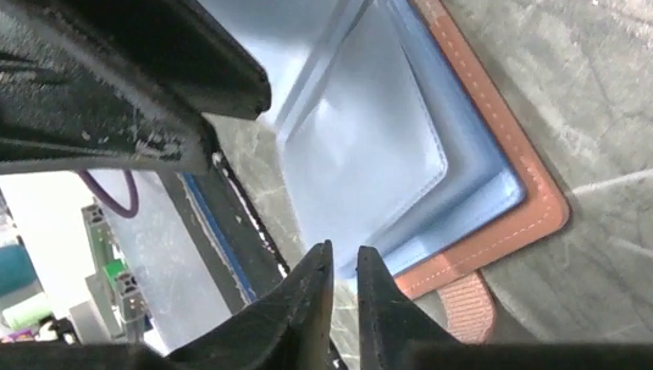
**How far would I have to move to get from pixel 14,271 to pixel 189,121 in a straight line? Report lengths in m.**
The 3D distance between pixel 14,271 and pixel 189,121 comes to 2.755m.

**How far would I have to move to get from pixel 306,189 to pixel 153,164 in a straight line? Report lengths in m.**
The 3D distance between pixel 306,189 and pixel 153,164 comes to 0.080m.

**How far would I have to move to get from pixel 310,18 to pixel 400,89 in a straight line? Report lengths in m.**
The 3D distance between pixel 310,18 and pixel 400,89 comes to 0.045m.

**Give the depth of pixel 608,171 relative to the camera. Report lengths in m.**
Pixel 608,171 lies at roughly 0.106m from the camera.

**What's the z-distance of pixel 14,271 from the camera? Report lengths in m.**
Pixel 14,271 is at a depth of 2.474m.

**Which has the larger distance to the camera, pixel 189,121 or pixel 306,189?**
Of pixel 189,121 and pixel 306,189, the more remote from the camera is pixel 306,189.

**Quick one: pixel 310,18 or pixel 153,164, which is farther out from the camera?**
When pixel 153,164 and pixel 310,18 are compared by camera distance, the farther is pixel 310,18.

